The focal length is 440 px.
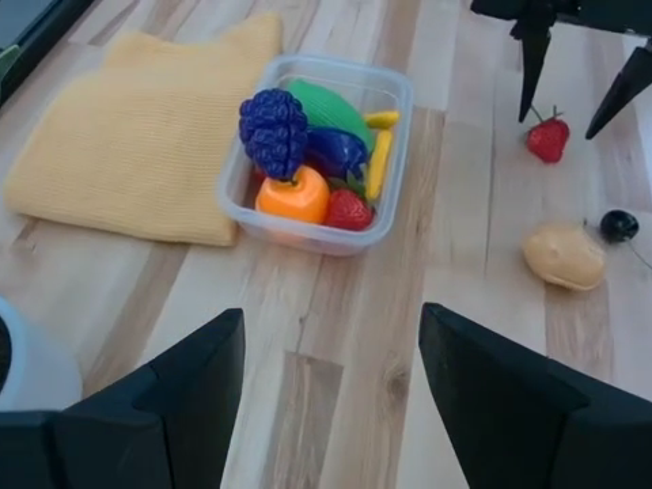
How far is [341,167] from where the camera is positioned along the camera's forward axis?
318 millimetres

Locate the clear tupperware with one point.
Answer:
(319, 152)

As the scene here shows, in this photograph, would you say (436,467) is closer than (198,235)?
Yes

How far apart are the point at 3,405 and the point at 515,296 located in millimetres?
324

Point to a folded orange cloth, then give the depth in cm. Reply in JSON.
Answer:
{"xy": [143, 141], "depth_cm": 34.4}

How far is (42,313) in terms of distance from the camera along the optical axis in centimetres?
29.0

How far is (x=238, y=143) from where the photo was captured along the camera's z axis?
0.311 meters

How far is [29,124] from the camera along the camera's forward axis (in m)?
0.377

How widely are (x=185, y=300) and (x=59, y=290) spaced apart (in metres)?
0.092

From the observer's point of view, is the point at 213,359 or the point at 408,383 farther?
the point at 408,383

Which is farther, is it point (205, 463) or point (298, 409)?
point (298, 409)

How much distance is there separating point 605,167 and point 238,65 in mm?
335

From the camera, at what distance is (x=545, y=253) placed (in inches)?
12.60

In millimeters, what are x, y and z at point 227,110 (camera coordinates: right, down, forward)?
(-81, -109, 356)

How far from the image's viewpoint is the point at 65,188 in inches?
12.63

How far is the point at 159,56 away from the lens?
413 mm

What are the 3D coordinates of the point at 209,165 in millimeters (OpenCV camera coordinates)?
(-91, -62, 340)

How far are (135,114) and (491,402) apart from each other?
0.359m

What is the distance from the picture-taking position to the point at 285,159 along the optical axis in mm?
292
